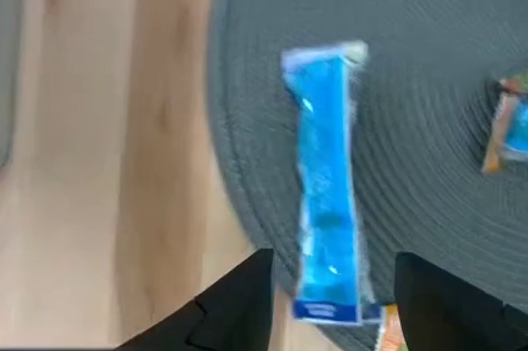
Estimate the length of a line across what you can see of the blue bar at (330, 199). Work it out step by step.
True size ≈ 13.4 cm
Opposite edges: (324, 46), (336, 324)
Size in pixels = √((336 − 324)² + (324 − 46)²) = 278 px
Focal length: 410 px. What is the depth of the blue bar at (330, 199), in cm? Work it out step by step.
Depth = focal length × true size ÷ size in pixels = 410 × 13.4 ÷ 278 = 19.8 cm
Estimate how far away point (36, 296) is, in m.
0.201
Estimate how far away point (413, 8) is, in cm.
21.8
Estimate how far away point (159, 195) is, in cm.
20.8
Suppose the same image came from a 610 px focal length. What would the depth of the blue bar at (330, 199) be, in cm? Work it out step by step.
Depth = focal length × true size ÷ size in pixels = 610 × 13.4 ÷ 278 = 29.4 cm
